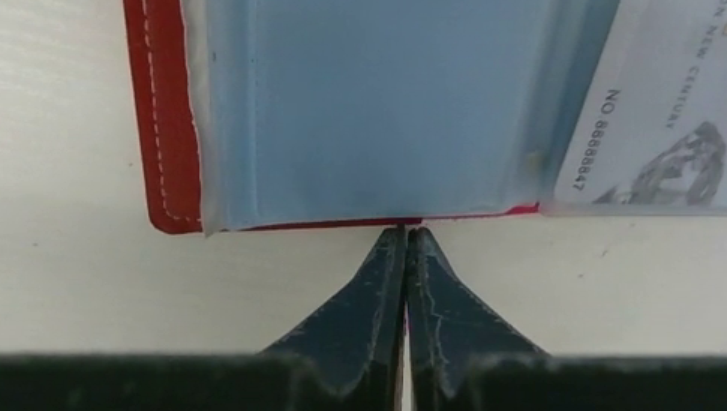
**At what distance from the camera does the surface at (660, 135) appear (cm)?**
13 cm

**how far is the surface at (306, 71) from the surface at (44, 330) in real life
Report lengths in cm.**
9 cm

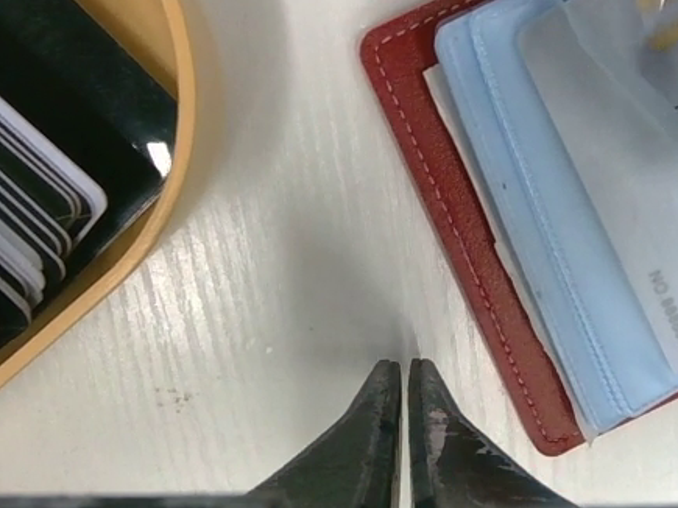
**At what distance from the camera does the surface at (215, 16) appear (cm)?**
14 cm

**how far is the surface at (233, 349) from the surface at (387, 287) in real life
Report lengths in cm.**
4 cm

